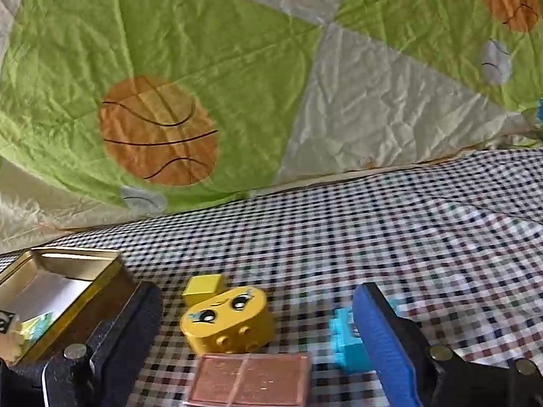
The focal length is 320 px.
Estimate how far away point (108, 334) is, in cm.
7.8
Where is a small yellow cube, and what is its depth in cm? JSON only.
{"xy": [202, 286], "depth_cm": 24.7}
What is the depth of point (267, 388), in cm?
15.7
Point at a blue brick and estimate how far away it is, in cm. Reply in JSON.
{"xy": [349, 344], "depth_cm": 16.0}
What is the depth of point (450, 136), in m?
0.37
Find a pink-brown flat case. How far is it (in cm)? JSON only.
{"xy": [249, 385], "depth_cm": 16.1}
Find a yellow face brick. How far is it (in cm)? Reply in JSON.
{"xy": [228, 318], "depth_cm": 20.3}
